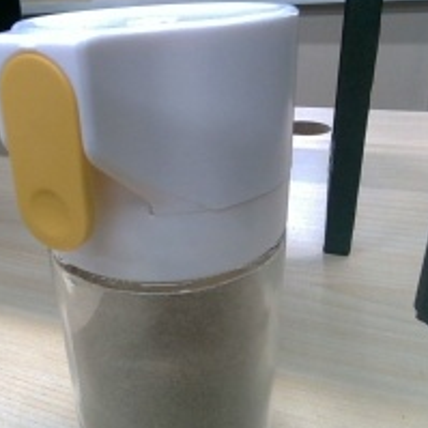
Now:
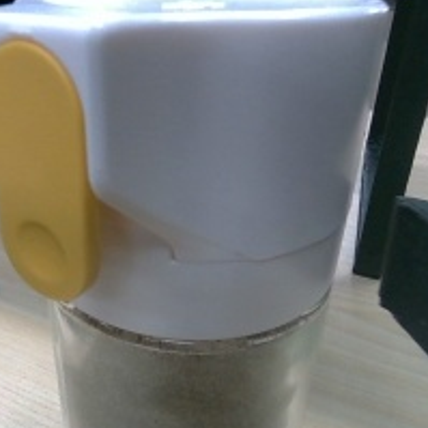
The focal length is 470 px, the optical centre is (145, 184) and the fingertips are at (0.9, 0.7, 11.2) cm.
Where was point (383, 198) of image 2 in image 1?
[344, 183]
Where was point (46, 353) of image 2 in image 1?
[50, 346]
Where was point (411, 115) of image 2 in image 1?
[359, 103]
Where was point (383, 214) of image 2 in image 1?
[346, 198]
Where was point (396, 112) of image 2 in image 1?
[346, 102]
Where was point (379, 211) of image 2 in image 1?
[341, 196]
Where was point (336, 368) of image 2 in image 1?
[310, 333]
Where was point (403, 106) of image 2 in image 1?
[351, 96]
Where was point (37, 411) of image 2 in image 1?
[47, 394]
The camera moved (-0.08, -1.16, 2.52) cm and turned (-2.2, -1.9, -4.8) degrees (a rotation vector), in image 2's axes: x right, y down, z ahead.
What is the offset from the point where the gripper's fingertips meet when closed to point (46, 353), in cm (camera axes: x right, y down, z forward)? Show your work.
Match in image 1: (50, 346)
Lens distortion: small
Without the rotation = (50, 346) rotated by (2.2, 1.9, 4.8) degrees = (55, 317)
Parallax in y = 317 - 353 = -36 px
Pixels from centre = 317 - 184 = 133 px
Depth = (focal length × move down - pixels from centre × move ahead) / parallax = (470 × (-1.16) - 133 × 2.52) / (-36) = (-545.2 - 335.16) / (-36) = -880.36 / (-36) = 24.5 cm
Right of the camera = (x - centre x) × depth / focal length = (46 - 145) × 24.5 / 470 = -5.2 cm
Down from the camera = (y - centre y) × depth / focal length = (353 - 184) × 24.5 / 470 = 8.8 cm
From the fingertips = (right, down, depth) - fingertips = (-5.2, 8.8, 24.5) - (0.9, 0.7, 11.2) = (-6.1, 8.1, 13.3) cm
Between the fingers? no
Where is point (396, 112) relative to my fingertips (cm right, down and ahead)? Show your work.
Match in image 1: (346, 102)
Lens distortion: small
Without the rotation = (346, 102) rotated by (2.2, 1.9, 4.8) degrees = (373, 100)
Parallax in x = 373 - 396 = -23 px
Pixels from centre = 373 - 145 = 228 px
Depth = (focal length × move right - pixels from centre × move ahead) / parallax = (470 × (-0.08) - 228 × 2.52) / (-23) = (-37.6 - 574.56) / (-23) = -612.16 / (-23) = 26.6 cm
Right of the camera = (x - centre x) × depth / focal length = (396 - 145) × 26.6 / 470 = 14.2 cm
Down from the camera = (y - centre y) × depth / focal length = (112 - 184) × 26.6 / 470 = -4.1 cm
From the fingertips = (right, down, depth) - fingertips = (14.2, -4.1, 26.6) - (0.9, 0.7, 11.2) = (13.3, -4.8, 15.4) cm
Between the fingers? no
